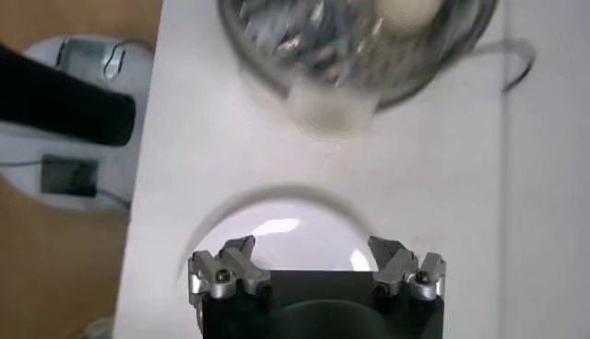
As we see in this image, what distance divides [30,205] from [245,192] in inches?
47.96

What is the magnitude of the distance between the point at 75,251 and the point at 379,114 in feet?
4.29

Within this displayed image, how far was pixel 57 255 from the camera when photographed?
1.19 meters

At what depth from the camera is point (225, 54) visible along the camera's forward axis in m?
0.48

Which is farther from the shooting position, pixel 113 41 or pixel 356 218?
pixel 113 41

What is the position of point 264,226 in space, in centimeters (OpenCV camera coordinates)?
(-5.1, 8.3, 45.3)

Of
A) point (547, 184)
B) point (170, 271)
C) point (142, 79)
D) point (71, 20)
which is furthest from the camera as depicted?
point (71, 20)

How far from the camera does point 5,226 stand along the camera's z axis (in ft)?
3.84

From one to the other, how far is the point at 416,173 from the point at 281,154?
22.1 cm

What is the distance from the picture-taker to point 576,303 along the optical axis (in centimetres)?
48.8

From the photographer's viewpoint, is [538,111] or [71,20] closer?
[538,111]

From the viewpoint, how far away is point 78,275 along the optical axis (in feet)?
3.90

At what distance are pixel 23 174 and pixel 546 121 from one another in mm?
1334

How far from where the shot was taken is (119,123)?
92.7cm

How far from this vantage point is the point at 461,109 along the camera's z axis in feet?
1.67

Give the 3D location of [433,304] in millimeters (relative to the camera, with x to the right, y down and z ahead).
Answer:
(64, 64, 143)

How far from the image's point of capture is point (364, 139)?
48.8cm
